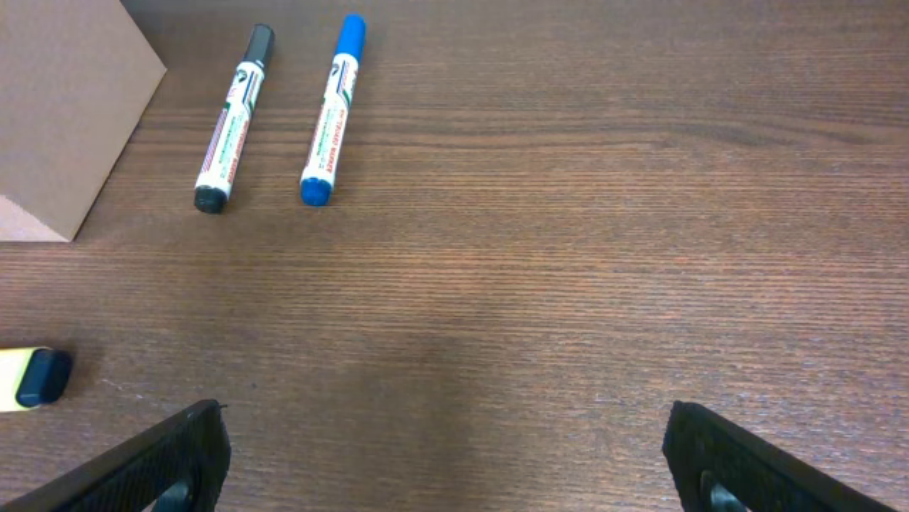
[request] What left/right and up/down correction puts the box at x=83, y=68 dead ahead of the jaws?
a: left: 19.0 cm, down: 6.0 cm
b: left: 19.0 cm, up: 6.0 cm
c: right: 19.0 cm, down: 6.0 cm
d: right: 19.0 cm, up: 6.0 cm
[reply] b
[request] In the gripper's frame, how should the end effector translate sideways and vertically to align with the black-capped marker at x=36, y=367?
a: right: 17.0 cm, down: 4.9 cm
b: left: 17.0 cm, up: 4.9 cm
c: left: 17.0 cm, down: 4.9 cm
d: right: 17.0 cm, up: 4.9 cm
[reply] c
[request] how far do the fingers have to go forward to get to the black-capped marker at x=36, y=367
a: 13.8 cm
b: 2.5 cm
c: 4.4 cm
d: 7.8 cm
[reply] d
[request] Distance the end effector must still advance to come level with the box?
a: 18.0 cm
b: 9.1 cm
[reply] a
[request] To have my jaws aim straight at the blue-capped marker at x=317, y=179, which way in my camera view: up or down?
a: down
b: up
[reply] b
